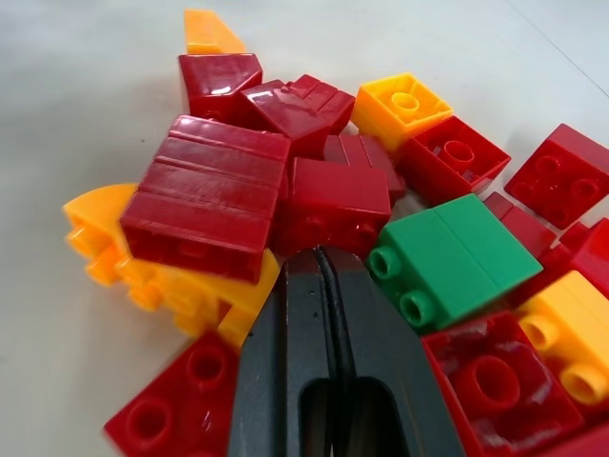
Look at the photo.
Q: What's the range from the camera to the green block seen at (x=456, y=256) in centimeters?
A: 10.4 centimeters
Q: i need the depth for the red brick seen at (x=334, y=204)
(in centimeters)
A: 10.9 centimeters
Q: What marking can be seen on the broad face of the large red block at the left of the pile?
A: It has straight parallel lines running across it.
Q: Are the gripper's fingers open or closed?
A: The gripper's fingers look closed, or very nearly so.
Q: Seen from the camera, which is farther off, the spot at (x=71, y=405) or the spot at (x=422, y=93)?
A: the spot at (x=422, y=93)
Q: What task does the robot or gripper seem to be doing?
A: It seems to be picking up toy building blocks from a loose pile.
